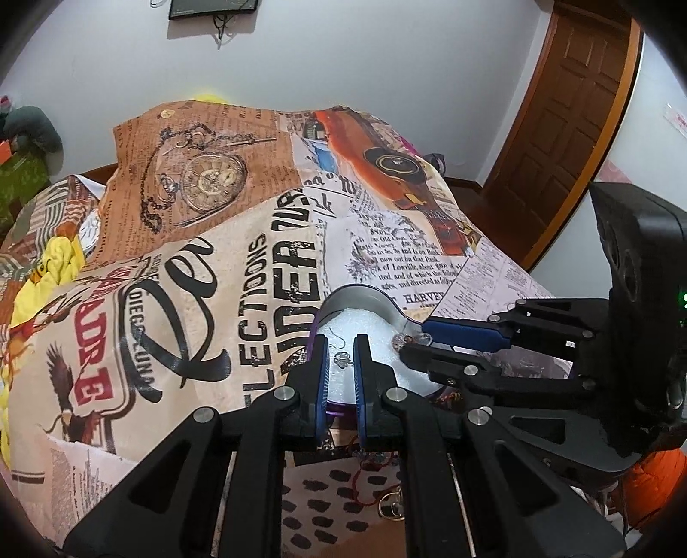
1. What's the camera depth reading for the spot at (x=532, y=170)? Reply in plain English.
The z-distance from the camera to the spot at (x=532, y=170) is 143.5 centimetres.
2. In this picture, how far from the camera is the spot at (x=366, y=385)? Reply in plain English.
From the lens, the spot at (x=366, y=385) is about 8.6 centimetres away.
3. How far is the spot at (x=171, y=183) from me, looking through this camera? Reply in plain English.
Judging by eye, the spot at (x=171, y=183) is 37.0 centimetres from the camera.
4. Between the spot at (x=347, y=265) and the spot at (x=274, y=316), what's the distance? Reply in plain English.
The segment joining the spot at (x=347, y=265) and the spot at (x=274, y=316) has a length of 8.9 centimetres.
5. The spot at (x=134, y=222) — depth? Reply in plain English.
The spot at (x=134, y=222) sits 34.7 centimetres from the camera.
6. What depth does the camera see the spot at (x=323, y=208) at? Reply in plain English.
In this image, the depth of the spot at (x=323, y=208) is roughly 31.1 centimetres.
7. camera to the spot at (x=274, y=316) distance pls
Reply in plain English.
The z-distance from the camera to the spot at (x=274, y=316) is 19.9 centimetres.
